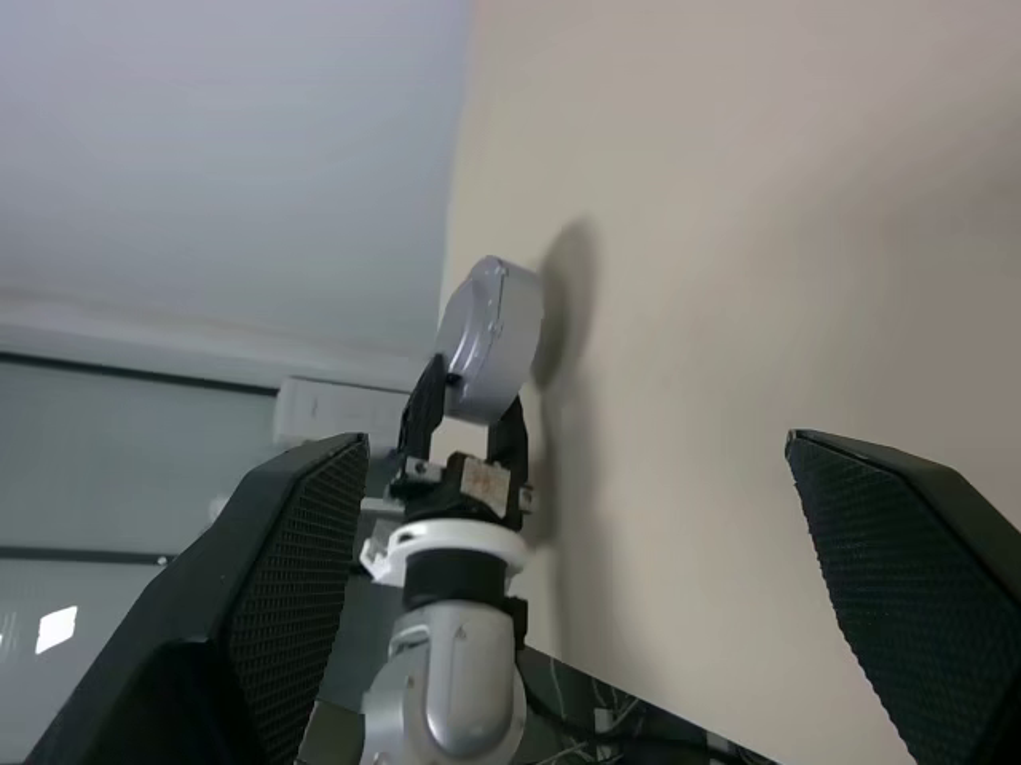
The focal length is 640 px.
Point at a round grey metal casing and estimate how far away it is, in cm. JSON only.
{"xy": [487, 338], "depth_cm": 31.4}
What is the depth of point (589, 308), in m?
0.34
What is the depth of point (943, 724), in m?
0.07
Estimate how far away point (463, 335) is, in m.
0.33
